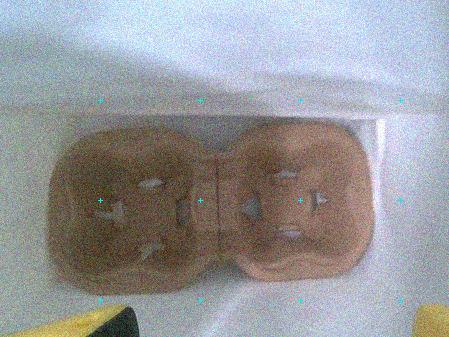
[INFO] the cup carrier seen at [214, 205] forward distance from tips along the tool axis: 13.6 cm
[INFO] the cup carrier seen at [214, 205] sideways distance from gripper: Left 3.9 cm
